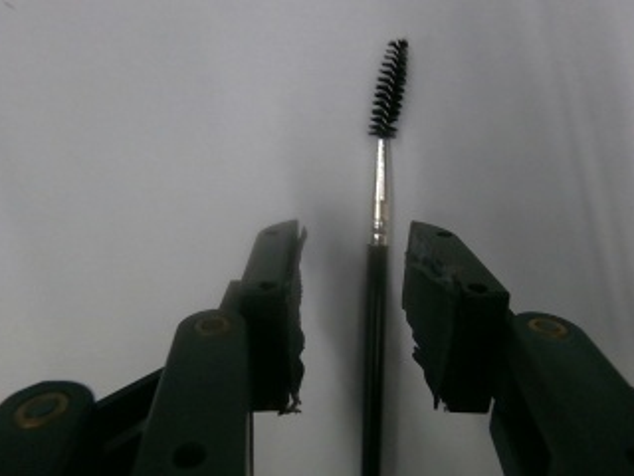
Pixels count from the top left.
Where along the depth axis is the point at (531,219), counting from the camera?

Roughly 12.5 cm.

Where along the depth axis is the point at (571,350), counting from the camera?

Roughly 6.4 cm.

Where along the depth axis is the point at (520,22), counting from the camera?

Roughly 12.1 cm.

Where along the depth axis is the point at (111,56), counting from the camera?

Roughly 12.5 cm.

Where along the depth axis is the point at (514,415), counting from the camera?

Roughly 6.4 cm.

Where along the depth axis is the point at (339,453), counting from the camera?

Roughly 13.2 cm.

